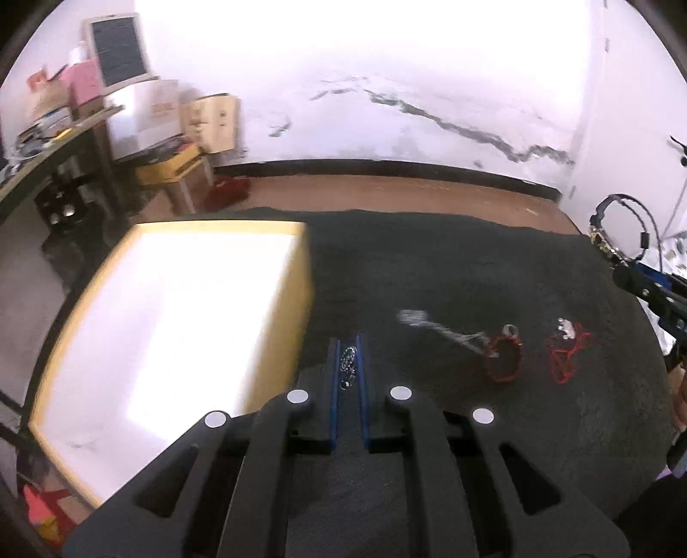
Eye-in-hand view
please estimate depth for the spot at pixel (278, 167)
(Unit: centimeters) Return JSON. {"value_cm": 150.4}
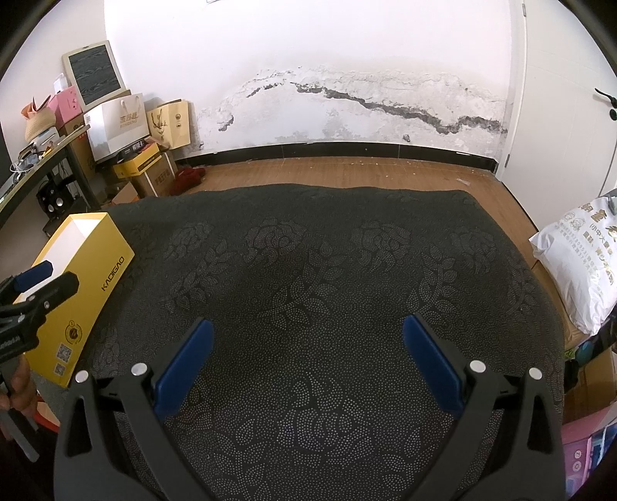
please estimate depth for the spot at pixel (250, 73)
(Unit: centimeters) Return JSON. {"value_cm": 111.4}
